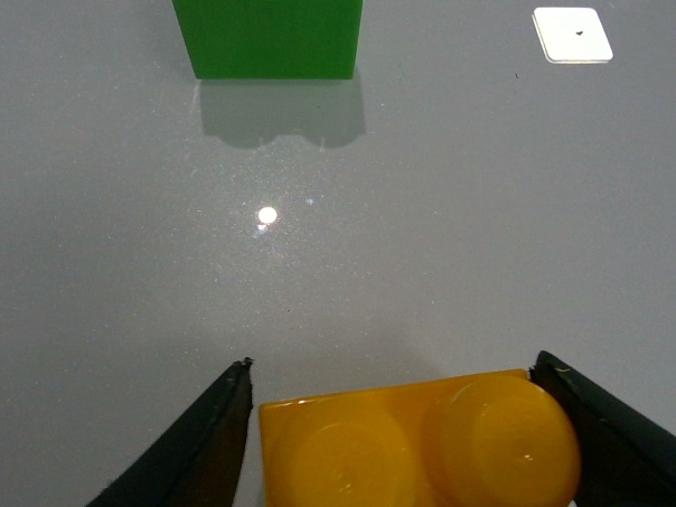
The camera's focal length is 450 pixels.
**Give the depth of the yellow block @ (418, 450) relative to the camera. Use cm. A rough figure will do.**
roughly 8 centimeters

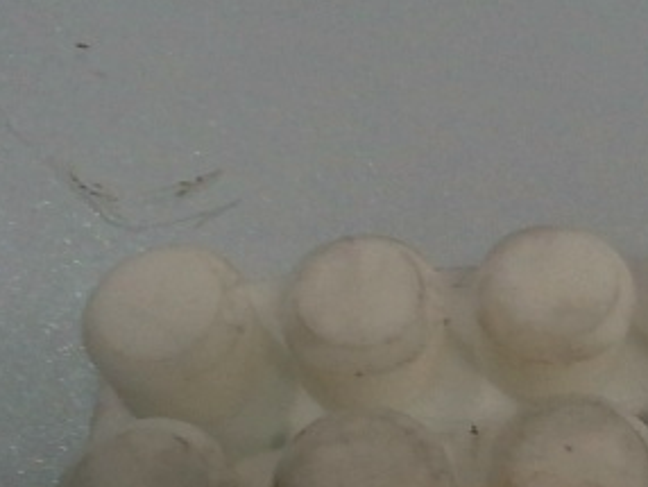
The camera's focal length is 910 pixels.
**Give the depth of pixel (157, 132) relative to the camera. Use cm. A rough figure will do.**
roughly 21 centimeters

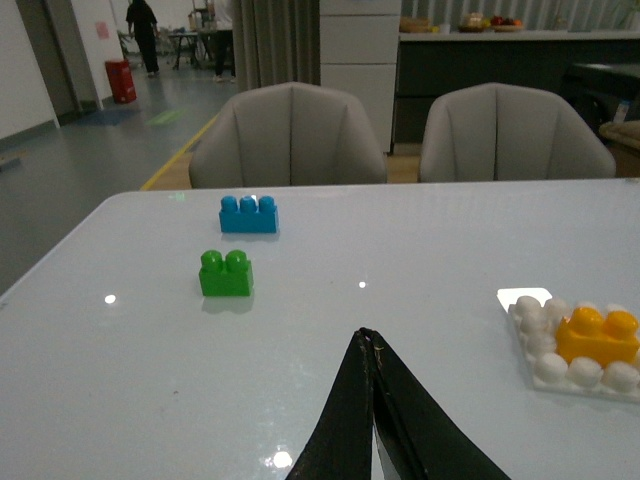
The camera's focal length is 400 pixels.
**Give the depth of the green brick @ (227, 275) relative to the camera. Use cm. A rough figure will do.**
roughly 51 centimeters

